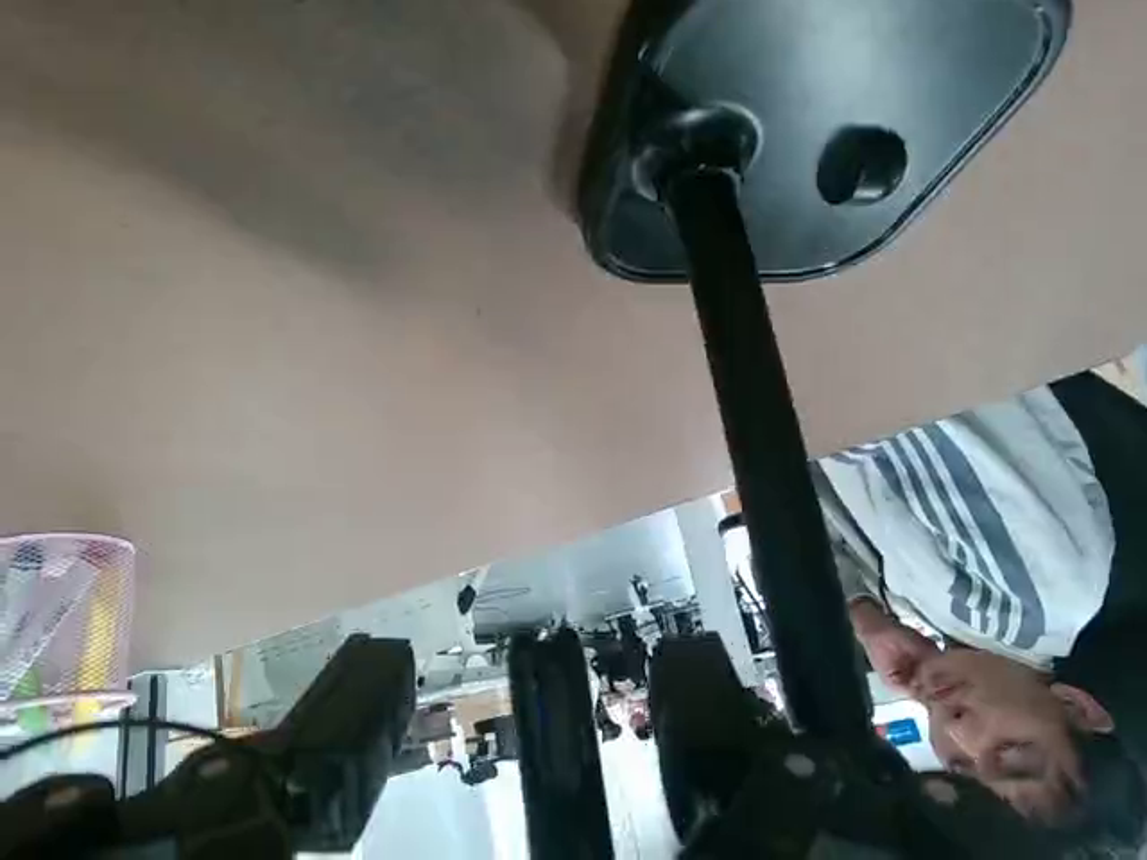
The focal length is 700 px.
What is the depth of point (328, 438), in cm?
36.3
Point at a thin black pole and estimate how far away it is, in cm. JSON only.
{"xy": [827, 694], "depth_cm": 14.9}
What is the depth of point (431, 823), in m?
4.204
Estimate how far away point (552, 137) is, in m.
0.207
